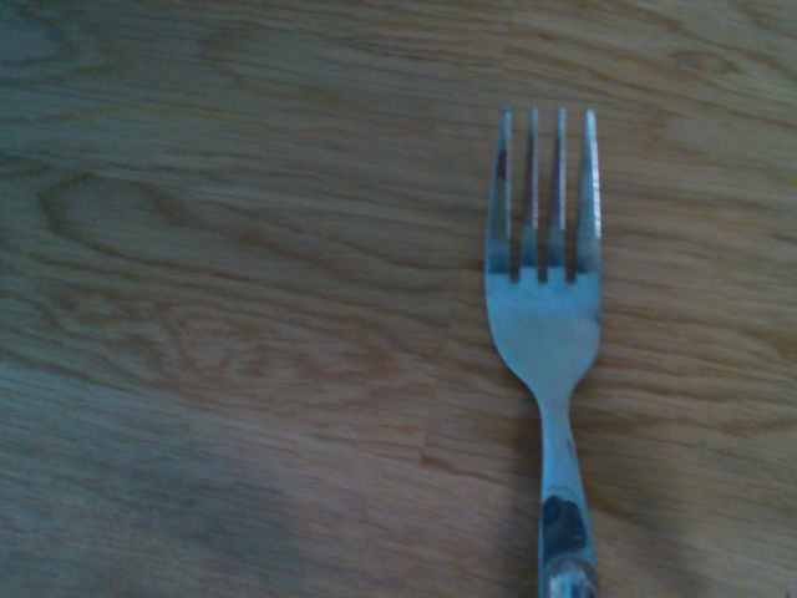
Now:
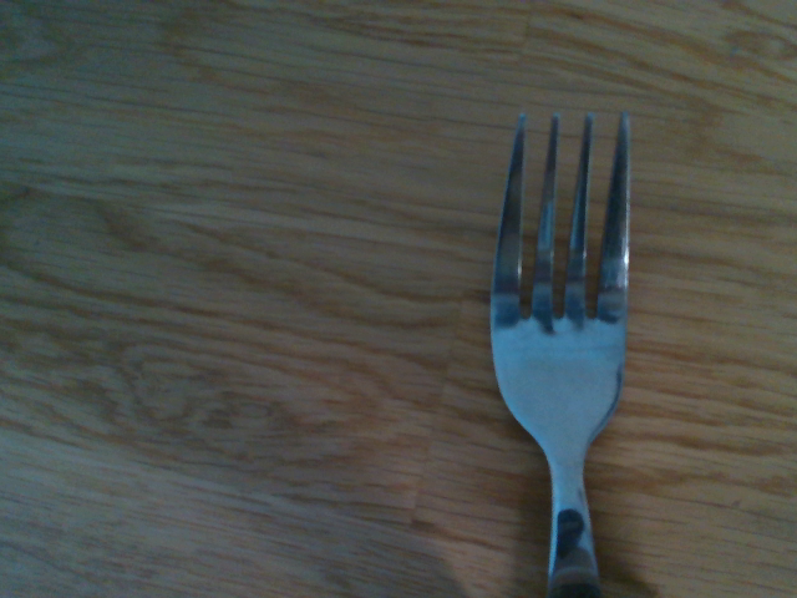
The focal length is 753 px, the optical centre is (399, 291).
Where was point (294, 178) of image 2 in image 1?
[317, 168]
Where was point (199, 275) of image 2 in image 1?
[235, 248]
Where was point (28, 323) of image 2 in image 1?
[84, 287]
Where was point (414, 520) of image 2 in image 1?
[422, 453]
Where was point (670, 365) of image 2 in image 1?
[637, 323]
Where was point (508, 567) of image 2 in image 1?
[503, 493]
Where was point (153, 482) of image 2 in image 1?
[195, 423]
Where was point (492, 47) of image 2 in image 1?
[484, 62]
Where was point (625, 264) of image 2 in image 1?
[598, 238]
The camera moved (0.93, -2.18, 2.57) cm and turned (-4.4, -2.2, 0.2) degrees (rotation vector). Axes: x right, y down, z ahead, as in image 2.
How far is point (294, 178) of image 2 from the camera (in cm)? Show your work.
Same point in image 1: (317, 168)
Lens distortion: small
Corrected for the turn = (317, 168) rotated by (4.4, 2.2, -0.2) degrees = (345, 109)
Disparity in y = 109 - 178 = -69 px
Pixels from centre = 109 - 291 = -182 px
Depth = (focal length * move down - pixels from centre * move ahead) / disparity = (753 * (-2.18) - (-182) * 2.57) / (-69) = (-1641.54 - (-467.74)) / (-69) = -1173.8 / (-69) = 17.0 cm
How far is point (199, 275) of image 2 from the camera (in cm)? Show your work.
Same point in image 1: (235, 248)
Lens distortion: small
Corrected for the turn = (235, 248) rotated by (4.4, 2.2, -0.2) degrees = (264, 191)
Disparity in y = 191 - 275 = -84 px
Pixels from centre = 191 - 291 = -100 px
Depth = (focal length * move down - pixels from centre * move ahead) / disparity = (753 * (-2.18) - (-100) * 2.57) / (-84) = (-1641.54 - (-257)) / (-84) = -1384.54 / (-84) = 16.5 cm
